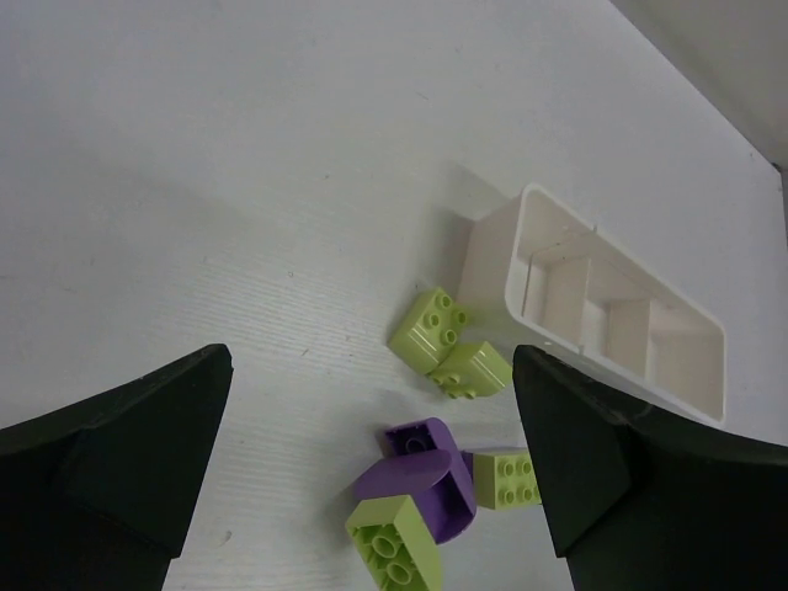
[request] Compare the white tray near column 550, row 283 and the purple block near column 422, row 474: which one is closer to the gripper's fingertips?
[reply] The purple block
[request] Down or up in the picture: which way must the lime-green brick near column 387, row 528 go to end up at the white tray near column 550, row 283?
[reply] Up
[request] Across the image, toward the lime-green brick near column 387, row 528, which way does the white tray near column 550, row 283 need to go? Left or right?
[reply] Left
[request] Quick one: is the lime-green brick near column 387, row 528 farther from the lens than the white tray near column 550, row 283, or closer?
[reply] Closer
